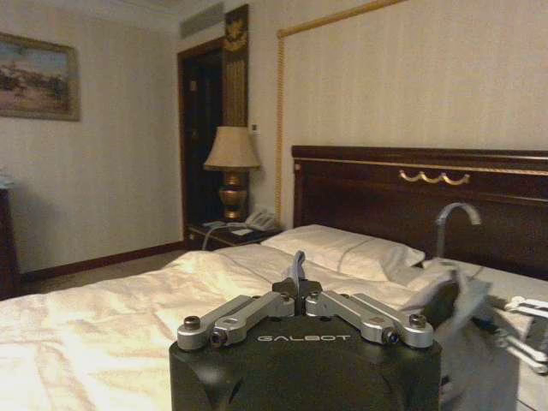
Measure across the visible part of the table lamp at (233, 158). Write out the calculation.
Physical size ≈ 59.3 cm
Edges: (222, 201), (242, 126)
Apparent size = √((242 − 222)² + (201 − 126)²) = 78 px
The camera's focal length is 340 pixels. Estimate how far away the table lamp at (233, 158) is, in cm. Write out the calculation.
Distance from the camera = focal length × physical size / apparent size = 340 × 59.3 / 78 = 258.5 cm
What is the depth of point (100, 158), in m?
3.19
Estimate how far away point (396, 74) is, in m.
1.86
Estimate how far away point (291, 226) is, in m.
2.60
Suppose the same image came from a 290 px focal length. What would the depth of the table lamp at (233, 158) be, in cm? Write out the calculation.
Distance from the camera = focal length × physical size / apparent size = 290 × 59.3 / 78 = 220.5 cm
